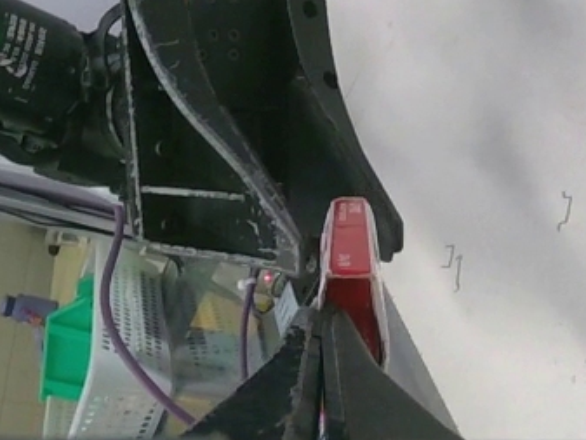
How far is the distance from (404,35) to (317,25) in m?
0.229

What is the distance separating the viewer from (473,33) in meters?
0.416

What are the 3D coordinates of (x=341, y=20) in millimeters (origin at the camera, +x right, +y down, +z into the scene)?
(45, -181, 617)

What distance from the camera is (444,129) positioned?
418mm

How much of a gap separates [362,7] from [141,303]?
49.0cm

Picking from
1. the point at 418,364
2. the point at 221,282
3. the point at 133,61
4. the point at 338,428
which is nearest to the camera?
the point at 338,428

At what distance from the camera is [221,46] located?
277 millimetres

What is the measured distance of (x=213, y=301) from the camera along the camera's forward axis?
2.980ft

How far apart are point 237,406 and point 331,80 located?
21.0cm

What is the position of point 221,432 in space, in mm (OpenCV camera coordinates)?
(-8, 25, 79)

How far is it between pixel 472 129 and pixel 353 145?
15.3cm

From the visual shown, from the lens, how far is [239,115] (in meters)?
0.283

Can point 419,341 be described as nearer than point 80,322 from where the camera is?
Yes

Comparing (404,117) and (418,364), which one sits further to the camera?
(404,117)

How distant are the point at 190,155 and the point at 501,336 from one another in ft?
0.569

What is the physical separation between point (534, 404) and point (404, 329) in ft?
0.386

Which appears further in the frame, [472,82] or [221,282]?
[221,282]

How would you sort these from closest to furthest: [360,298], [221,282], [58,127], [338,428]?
[338,428], [360,298], [58,127], [221,282]

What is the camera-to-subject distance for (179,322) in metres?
0.883

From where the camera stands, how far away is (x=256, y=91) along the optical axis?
28.6 cm

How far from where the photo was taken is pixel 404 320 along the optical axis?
404mm

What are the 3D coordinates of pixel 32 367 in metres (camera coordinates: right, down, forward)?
(-1.186, 0.675, 3.123)

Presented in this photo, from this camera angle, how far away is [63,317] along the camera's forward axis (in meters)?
0.902
